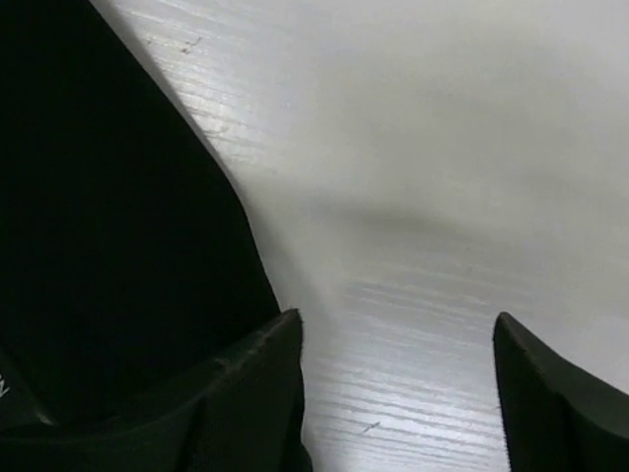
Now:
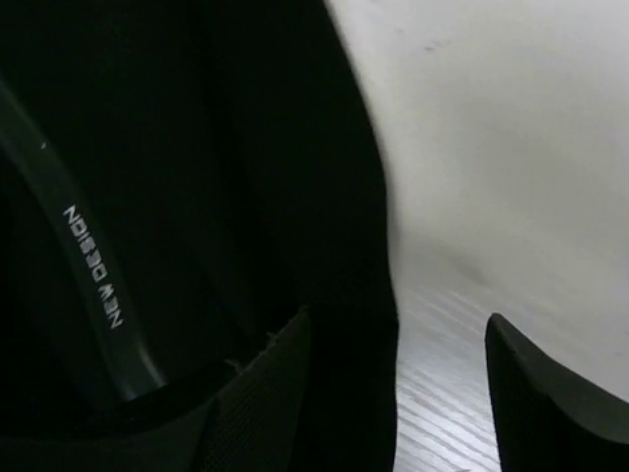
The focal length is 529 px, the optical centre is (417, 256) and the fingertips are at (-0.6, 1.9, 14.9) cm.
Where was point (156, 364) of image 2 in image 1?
[50, 418]
